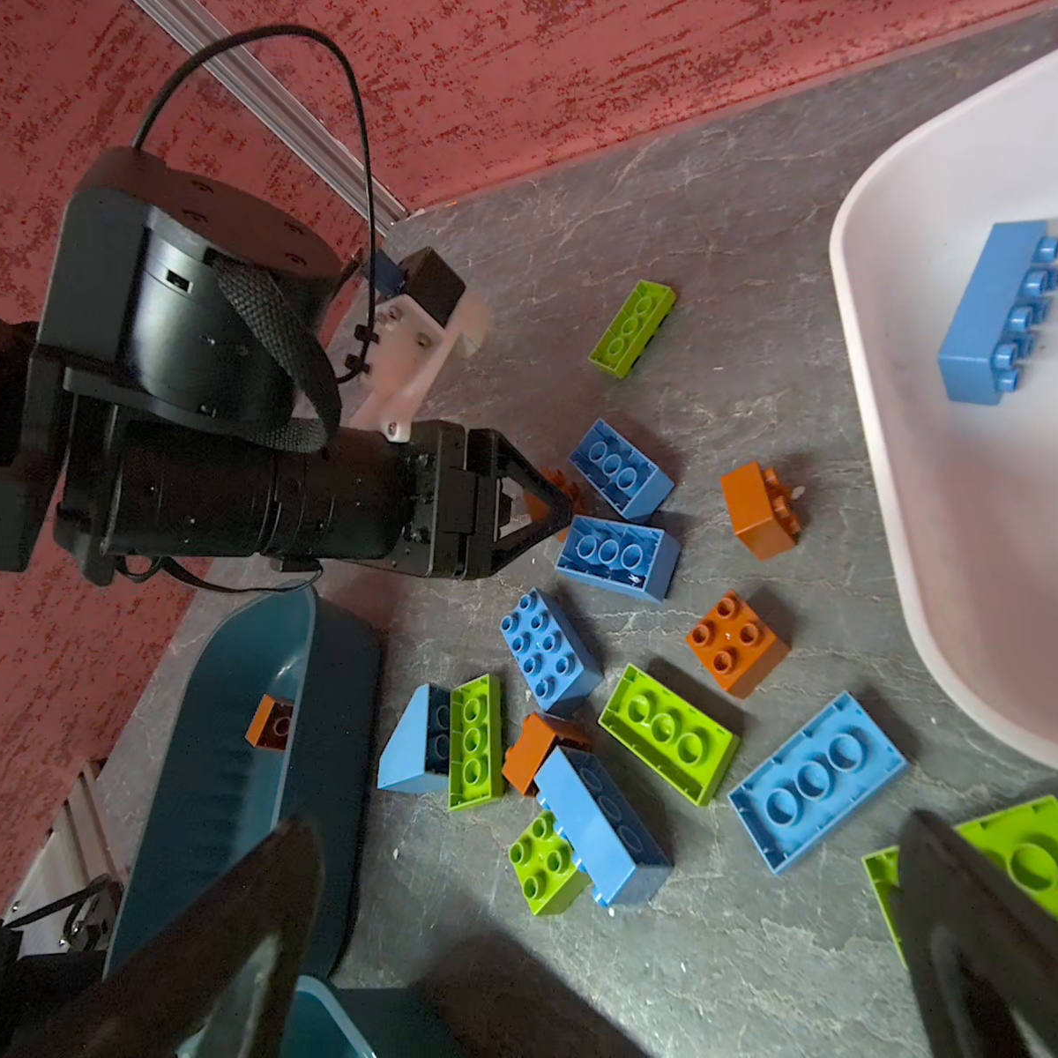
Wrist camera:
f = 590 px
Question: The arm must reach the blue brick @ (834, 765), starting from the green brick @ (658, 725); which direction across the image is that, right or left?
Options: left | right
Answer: right

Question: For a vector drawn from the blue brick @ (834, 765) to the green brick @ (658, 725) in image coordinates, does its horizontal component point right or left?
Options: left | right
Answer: left

